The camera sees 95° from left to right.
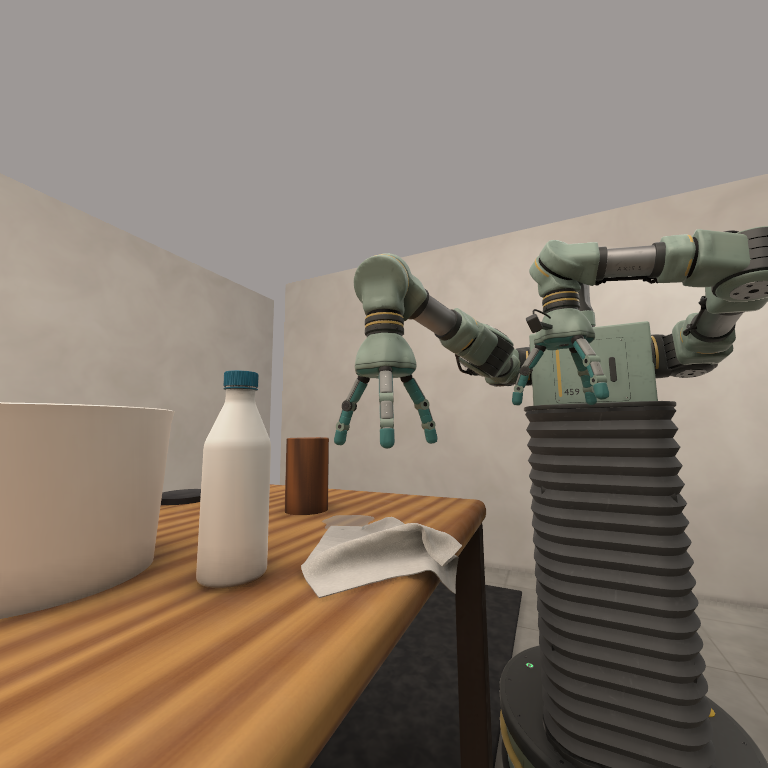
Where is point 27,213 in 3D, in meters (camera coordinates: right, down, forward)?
(-2.108, -1.008, 2.075)

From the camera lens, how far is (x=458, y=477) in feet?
8.46

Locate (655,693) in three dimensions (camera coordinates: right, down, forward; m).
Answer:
(0.532, 0.606, 0.687)

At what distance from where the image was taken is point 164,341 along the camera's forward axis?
2779 millimetres

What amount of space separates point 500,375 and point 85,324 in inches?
105.83

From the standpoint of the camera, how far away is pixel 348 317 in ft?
10.32

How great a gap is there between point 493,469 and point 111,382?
2.73 metres

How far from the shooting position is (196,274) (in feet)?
10.09

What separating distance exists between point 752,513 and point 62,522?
111.89 inches

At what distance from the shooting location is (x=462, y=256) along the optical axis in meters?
2.76

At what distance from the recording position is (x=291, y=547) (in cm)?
50.7

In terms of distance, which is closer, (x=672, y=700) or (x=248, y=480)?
(x=248, y=480)

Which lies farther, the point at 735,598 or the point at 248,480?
the point at 735,598

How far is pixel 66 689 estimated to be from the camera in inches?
9.09

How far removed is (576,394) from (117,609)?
0.96m

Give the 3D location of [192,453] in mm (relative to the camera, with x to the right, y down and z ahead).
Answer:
(-1603, 582, 2937)

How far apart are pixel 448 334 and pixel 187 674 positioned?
518mm

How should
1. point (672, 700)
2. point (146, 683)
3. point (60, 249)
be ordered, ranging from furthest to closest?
1. point (60, 249)
2. point (672, 700)
3. point (146, 683)

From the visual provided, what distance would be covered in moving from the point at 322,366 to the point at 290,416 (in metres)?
0.57

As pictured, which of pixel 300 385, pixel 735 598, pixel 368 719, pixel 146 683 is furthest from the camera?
pixel 300 385

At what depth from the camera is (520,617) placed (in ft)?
5.82

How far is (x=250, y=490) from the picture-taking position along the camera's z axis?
1.300ft

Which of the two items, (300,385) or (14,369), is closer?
(14,369)
